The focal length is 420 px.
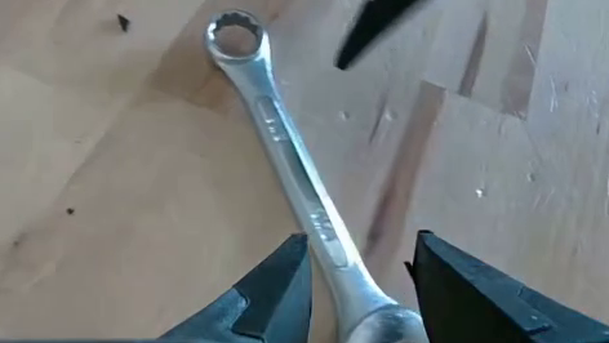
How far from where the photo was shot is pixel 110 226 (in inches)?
4.93

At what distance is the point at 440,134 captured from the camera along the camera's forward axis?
0.492 feet

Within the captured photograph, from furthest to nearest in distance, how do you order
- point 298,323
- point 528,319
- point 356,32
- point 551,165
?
point 551,165
point 356,32
point 298,323
point 528,319

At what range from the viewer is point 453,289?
0.078 metres

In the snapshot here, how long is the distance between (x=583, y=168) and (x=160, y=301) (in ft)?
0.497

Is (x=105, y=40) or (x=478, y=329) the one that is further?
(x=105, y=40)

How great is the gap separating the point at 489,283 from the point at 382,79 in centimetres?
10.2

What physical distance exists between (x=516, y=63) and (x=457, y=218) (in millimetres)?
78

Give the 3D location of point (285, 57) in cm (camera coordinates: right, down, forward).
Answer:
(-0.7, -4.3, 15.9)

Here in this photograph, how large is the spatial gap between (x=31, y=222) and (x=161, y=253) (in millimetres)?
38

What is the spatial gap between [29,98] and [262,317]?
0.123m

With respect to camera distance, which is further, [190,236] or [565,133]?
[565,133]

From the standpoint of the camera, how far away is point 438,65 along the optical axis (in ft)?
0.539

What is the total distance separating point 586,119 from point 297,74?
115 mm

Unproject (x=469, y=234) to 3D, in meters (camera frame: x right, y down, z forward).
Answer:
(0.054, 0.020, 0.134)

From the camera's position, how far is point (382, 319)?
0.382ft

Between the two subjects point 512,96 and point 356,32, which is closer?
point 356,32

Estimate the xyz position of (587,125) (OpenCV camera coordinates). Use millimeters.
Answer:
(111, -18, 158)

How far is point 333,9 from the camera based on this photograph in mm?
172

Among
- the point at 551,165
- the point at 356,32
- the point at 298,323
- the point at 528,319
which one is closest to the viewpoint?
the point at 528,319

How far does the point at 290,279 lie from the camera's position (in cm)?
7.7

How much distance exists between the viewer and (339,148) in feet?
0.471

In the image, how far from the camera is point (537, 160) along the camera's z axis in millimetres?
148
